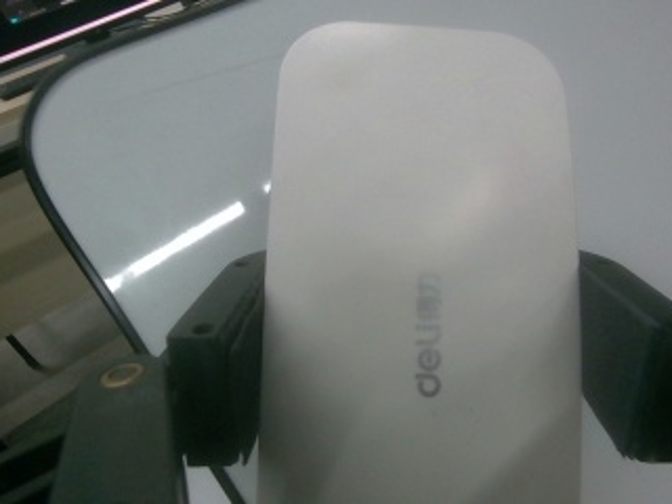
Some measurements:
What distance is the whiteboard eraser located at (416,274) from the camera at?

0.086 m.

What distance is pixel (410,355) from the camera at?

0.084 m.

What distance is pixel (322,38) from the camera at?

0.094 m.

